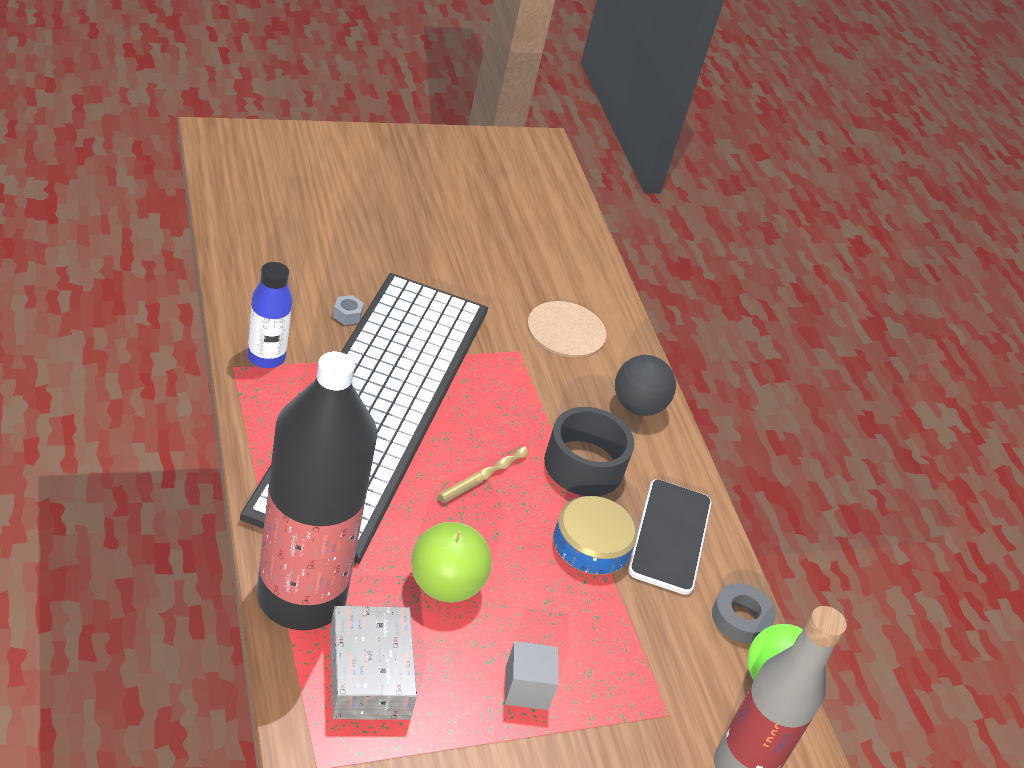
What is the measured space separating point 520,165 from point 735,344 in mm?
1181

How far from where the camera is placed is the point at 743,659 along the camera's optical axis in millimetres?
1408

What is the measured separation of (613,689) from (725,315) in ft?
6.023

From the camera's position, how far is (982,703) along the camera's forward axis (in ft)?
7.999

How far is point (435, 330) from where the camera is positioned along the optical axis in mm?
1650

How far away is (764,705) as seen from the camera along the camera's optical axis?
1216 mm

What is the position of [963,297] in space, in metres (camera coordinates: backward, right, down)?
(-3.320, 1.079, -0.207)

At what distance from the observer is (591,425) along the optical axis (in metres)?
1.570

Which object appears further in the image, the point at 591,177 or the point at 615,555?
the point at 591,177

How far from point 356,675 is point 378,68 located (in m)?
2.532

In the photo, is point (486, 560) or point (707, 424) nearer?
point (486, 560)

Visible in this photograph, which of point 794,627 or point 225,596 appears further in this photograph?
point 225,596

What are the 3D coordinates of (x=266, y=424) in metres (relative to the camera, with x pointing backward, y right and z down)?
(-1.511, -0.267, 0.044)

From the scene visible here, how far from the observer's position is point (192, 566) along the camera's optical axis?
2.318m

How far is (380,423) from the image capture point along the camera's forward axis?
1523 millimetres

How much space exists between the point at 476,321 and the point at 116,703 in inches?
35.40

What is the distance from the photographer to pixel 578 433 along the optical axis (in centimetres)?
157.8
